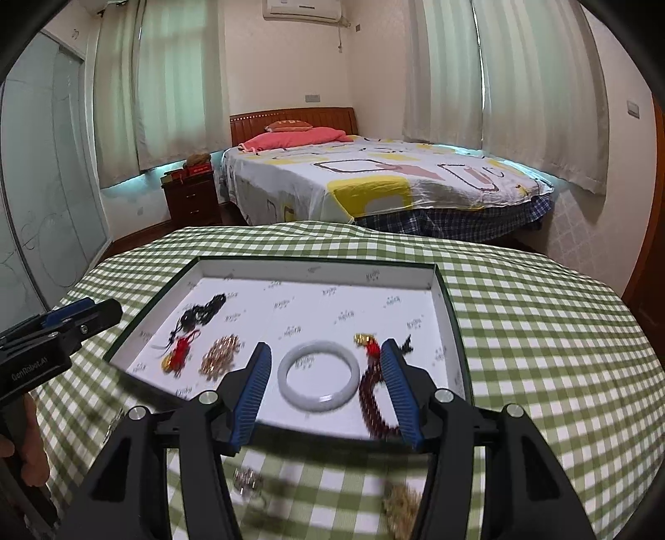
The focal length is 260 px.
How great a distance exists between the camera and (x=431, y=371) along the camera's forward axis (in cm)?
20.2

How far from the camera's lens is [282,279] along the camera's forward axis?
33.3cm

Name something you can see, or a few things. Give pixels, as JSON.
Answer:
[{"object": "white bangle", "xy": [318, 374]}]

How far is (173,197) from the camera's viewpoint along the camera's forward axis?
1.754 m

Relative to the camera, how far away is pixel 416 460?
14.0 centimetres

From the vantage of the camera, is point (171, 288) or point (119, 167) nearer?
point (171, 288)

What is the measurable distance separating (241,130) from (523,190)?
2.303m

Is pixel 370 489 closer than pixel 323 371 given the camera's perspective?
Yes

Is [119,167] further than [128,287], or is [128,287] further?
[119,167]

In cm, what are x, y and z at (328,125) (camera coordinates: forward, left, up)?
(235.2, -3.9, 171.8)

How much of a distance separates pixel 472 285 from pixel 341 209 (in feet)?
1.023

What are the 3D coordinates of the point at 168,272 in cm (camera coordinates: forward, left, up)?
(38.4, 27.3, 2.2)

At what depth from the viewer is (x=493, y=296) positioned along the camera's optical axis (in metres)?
0.282

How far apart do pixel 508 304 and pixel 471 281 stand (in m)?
0.065

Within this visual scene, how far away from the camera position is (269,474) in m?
0.139

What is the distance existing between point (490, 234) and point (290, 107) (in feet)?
7.582

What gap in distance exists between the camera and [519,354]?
0.200m

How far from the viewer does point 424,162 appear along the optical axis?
0.870m
